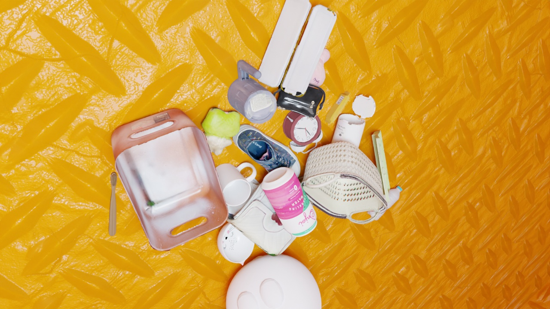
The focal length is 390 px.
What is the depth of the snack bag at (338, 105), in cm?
106.8
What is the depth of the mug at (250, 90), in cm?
89.1
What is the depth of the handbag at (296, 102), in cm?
96.1
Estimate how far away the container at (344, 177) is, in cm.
105.9
